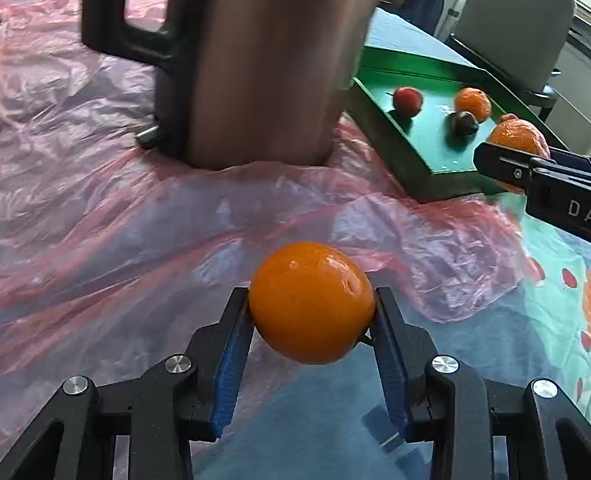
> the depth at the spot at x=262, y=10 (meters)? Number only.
0.150
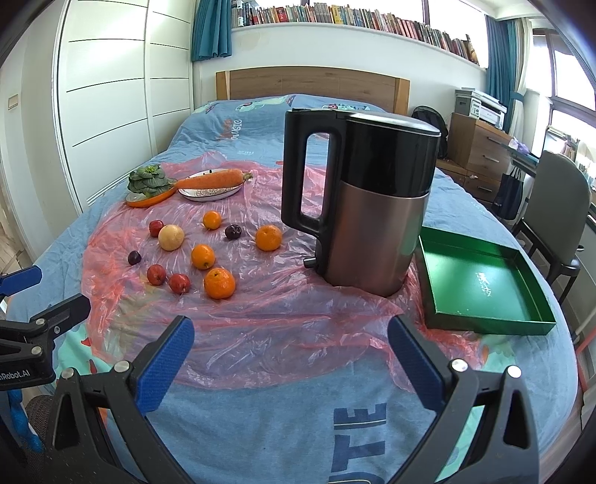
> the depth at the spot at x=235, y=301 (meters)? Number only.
0.293
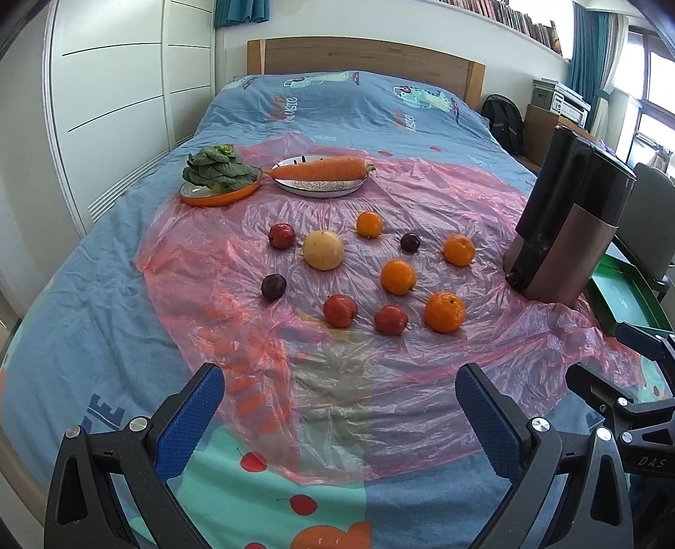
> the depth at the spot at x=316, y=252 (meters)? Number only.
0.318
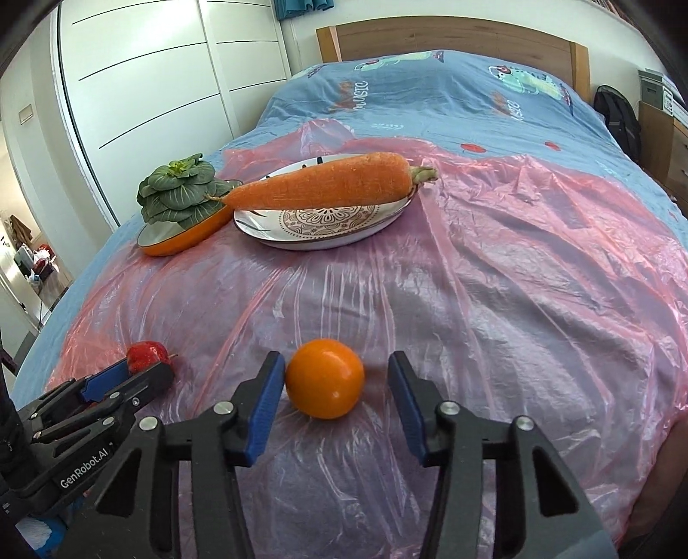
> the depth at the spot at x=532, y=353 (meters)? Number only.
0.103
